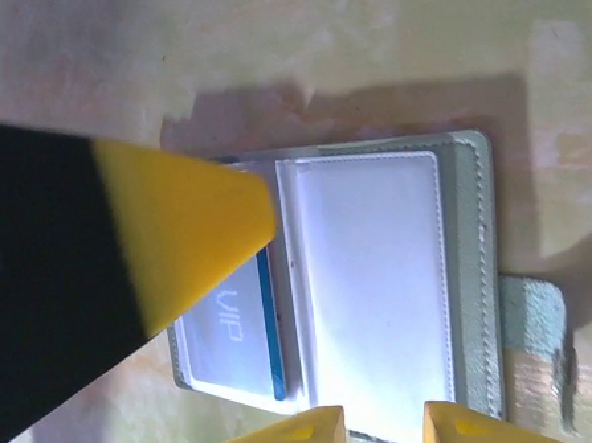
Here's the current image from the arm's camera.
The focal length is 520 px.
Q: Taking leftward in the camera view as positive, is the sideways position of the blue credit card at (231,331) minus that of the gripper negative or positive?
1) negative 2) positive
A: 2
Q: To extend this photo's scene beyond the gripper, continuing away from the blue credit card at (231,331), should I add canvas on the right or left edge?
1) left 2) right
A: 2
